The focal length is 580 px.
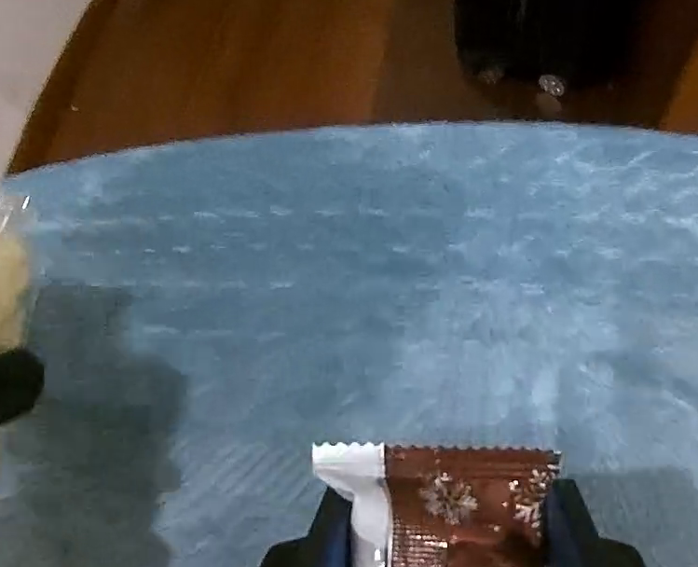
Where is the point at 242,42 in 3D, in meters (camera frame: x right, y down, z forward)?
(-0.241, -0.513, 1.131)

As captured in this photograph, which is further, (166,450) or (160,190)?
(160,190)

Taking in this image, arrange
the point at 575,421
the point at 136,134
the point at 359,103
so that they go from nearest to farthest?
the point at 575,421 → the point at 359,103 → the point at 136,134

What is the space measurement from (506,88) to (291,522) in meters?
0.961

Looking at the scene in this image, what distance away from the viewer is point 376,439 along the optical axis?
0.147m

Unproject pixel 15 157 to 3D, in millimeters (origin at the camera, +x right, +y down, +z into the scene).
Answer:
(-758, -295, 1103)

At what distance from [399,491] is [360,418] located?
0.135 feet

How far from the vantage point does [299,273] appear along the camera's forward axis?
16.7 centimetres

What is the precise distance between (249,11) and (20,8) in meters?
0.541

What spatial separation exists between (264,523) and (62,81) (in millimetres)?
1362

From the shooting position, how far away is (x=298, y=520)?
14.5cm

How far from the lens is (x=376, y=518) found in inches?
4.26

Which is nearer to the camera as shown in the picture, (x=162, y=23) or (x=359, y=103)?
(x=359, y=103)

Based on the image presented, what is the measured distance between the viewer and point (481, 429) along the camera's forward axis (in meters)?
0.141

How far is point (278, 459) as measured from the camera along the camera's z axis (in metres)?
0.151

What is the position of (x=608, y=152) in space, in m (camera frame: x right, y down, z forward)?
(0.077, -0.042, 0.158)

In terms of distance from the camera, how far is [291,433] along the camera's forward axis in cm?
15.3

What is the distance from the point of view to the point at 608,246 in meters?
0.149

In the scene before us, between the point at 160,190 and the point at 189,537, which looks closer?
the point at 189,537

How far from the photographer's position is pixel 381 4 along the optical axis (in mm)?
1086

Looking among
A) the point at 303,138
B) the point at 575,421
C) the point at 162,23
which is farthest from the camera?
the point at 162,23

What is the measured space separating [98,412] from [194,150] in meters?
0.093

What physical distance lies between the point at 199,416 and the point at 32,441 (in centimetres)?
7.1
